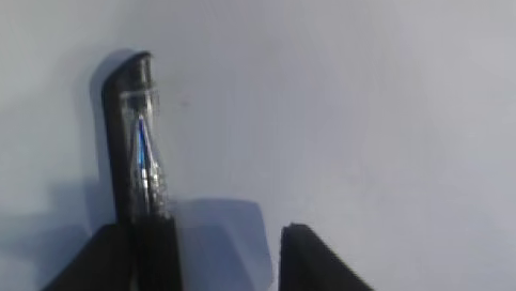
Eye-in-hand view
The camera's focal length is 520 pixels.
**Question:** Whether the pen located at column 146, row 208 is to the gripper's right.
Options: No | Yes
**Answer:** No

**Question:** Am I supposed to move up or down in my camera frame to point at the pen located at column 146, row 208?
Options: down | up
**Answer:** up

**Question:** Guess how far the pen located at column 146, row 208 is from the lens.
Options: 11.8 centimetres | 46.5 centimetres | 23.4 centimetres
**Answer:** 11.8 centimetres

